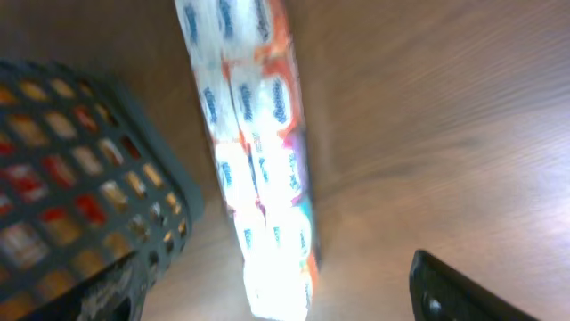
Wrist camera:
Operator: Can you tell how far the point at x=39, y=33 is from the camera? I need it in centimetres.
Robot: Approximately 33.1 centimetres
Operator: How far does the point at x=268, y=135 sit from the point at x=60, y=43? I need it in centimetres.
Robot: Approximately 29.9 centimetres
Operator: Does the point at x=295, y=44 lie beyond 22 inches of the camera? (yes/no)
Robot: No
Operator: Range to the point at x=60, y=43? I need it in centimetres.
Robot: Approximately 32.5 centimetres
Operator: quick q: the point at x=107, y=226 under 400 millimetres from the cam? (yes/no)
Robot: Yes
